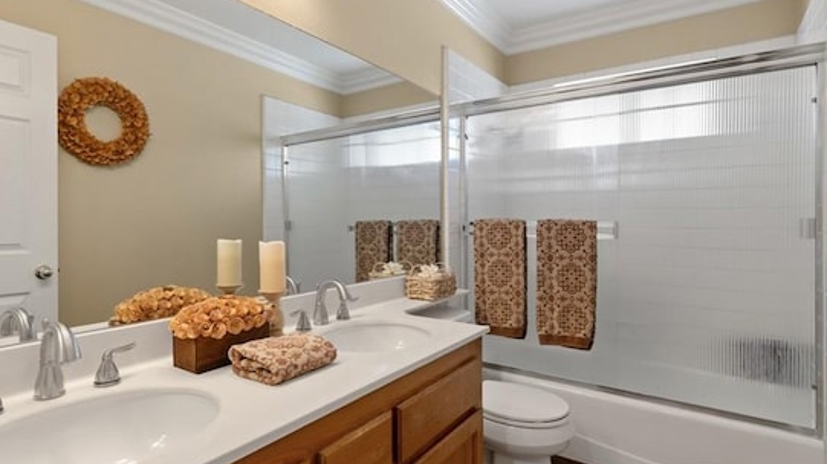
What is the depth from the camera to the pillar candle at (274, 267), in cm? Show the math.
Edge pixels: (271, 240), (273, 294)
Physical span across the view ≈ 16.0 cm
Apparent span = √((273 − 271)² + (294 − 240)²) = 54 px
Focal length ≈ 460 px
Distance from the camera = focal length × physical span / apparent span = 460 × 16.0 / 54 = 136.3 cm
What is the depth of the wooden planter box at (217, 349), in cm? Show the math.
Edge pixels: (172, 349), (269, 335)
Physical span across the view ≈ 22.8 cm
Apparent span = √((269 − 172)² + (349 − 335)²) = 98 px
Distance from the camera = focal length × physical span / apparent span = 460 × 22.8 / 98 = 107.0 cm
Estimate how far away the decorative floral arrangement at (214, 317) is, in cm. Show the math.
Edge pixels: (171, 318), (270, 318)
Physical span across the view ≈ 24.1 cm
Apparent span = 270 − 171 = 99 px
Distance from the camera = focal length × physical span / apparent span = 460 × 24.1 / 99 = 112.0 cm
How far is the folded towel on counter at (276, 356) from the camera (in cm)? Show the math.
Edge pixels: (232, 370), (336, 348)
Physical span across the view ≈ 23.9 cm
Apparent span = √((336 − 232)² + (370 − 348)²) = 106 px
Distance from the camera = focal length × physical span / apparent span = 460 × 23.9 / 106 = 103.7 cm
